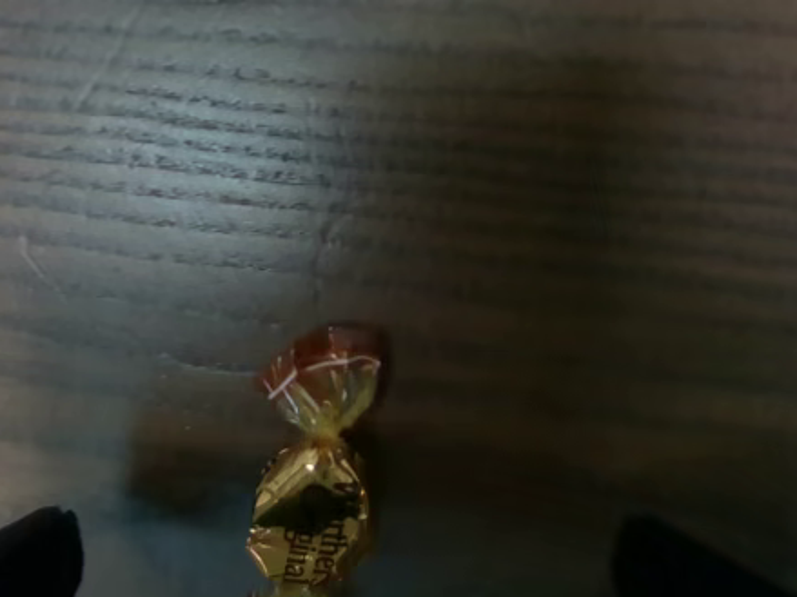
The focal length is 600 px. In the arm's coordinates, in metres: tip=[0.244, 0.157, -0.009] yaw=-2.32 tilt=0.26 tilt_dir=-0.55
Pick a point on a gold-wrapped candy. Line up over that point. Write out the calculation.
Gold-wrapped candy: pixel (318, 380)
Where the gripper would land: (356, 514)
Error right in the image ≈ -0.006 m
Error up in the image ≈ 0.024 m
Image right, in the arm's axes = (cos(yaw), sin(yaw)) = (cos(-2.32), sin(-2.32)) = (-0.681, -0.732)
Image up, in the arm's axes = (-sin(yaw), cos(yaw)) = (0.732, -0.681)
Move = error right × image right + error up × image up = -0.006 × (-0.681, -0.732) + 0.024 × (0.732, -0.681) = (0.022, -0.012) m
Goal = tip + move = (0.244, 0.157) + (0.022, -0.012) = (0.266, 0.145) m
Length of the move = √(0.022² + (-0.012)²) = 0.025 m
Already lined up (within 0.02 m)? 0.025 ≥ 0.02, so no
